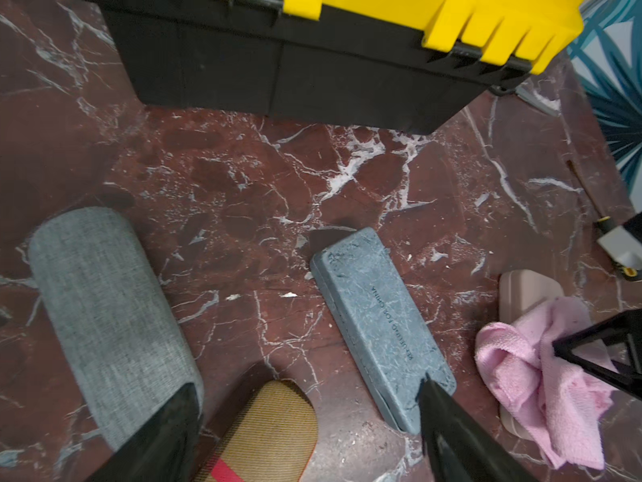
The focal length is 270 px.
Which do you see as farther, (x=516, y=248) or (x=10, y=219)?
(x=516, y=248)

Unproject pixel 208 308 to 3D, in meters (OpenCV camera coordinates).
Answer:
(-0.094, 0.053, 0.222)

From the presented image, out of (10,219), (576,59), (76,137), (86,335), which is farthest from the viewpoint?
(576,59)

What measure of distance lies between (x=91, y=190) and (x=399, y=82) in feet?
0.918

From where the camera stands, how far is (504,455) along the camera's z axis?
0.065 m

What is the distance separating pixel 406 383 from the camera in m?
0.232

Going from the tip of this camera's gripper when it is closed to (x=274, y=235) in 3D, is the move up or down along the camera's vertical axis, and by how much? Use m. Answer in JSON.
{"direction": "up", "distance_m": 0.054}

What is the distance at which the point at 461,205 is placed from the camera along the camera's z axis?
0.354 m

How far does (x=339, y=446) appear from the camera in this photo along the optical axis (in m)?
0.235

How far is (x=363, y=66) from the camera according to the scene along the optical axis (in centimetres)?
22.7

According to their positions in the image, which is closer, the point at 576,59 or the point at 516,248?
the point at 516,248

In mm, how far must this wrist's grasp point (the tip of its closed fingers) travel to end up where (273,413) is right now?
119

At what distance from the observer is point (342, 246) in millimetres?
244

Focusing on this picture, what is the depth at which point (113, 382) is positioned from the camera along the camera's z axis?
16.0cm

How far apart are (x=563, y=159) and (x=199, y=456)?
619mm

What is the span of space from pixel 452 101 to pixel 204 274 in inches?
11.65

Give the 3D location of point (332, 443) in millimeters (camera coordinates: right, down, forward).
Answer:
(9, 162, 233)

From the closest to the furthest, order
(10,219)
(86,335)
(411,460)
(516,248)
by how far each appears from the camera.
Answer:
(86,335), (10,219), (411,460), (516,248)

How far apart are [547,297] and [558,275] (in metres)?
0.093

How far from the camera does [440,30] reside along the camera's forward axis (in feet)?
0.609

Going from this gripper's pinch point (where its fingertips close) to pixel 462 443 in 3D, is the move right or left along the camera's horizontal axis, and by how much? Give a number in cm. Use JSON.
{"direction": "right", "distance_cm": 4.0}

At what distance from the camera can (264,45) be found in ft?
0.643

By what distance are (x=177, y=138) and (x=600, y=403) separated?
1.532ft

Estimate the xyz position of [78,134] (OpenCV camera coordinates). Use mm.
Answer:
(-204, -83, 216)

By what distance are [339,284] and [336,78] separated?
168 mm

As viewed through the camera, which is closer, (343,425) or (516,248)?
(343,425)

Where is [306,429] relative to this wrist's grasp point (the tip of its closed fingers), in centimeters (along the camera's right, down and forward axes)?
(-0.7, 7.8, 10.1)
